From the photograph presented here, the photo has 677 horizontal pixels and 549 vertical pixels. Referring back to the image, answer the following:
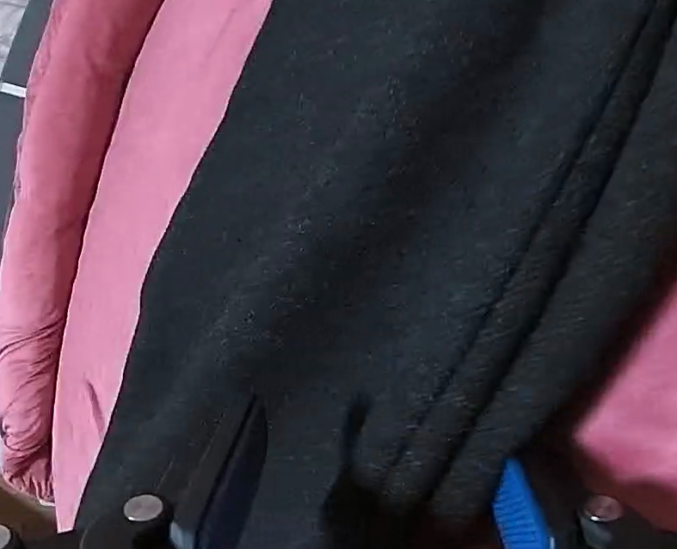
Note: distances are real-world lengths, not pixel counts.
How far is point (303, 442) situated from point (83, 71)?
0.984 metres

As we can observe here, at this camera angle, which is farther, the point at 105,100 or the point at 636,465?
the point at 105,100

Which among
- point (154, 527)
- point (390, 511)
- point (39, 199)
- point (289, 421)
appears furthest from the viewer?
point (39, 199)

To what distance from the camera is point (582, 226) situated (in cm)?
9.1

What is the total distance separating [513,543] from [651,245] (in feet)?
0.193

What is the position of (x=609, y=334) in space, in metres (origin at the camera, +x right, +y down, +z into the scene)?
(0.050, 0.011, 0.090)

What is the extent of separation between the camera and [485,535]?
10.1 centimetres

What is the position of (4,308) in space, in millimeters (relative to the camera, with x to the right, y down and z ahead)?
(-698, 74, 957)

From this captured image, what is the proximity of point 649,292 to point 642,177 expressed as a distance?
2.2 centimetres

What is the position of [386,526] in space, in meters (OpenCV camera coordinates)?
(0.010, 0.055, 0.107)

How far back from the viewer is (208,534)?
0.074 m

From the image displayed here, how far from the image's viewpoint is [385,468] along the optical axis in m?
0.109

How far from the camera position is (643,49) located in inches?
3.28

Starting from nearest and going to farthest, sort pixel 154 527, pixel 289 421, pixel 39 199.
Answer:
pixel 154 527 → pixel 289 421 → pixel 39 199

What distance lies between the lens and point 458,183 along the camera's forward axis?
0.113m

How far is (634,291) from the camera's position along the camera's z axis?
8.6cm

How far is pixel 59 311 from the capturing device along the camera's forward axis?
37.74 inches

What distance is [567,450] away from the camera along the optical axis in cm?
9.6

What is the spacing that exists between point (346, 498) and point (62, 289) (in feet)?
3.288

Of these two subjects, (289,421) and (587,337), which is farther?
(289,421)

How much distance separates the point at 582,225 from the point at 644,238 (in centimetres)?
1.2

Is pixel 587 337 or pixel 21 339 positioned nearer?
pixel 587 337

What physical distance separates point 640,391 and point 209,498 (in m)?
0.080
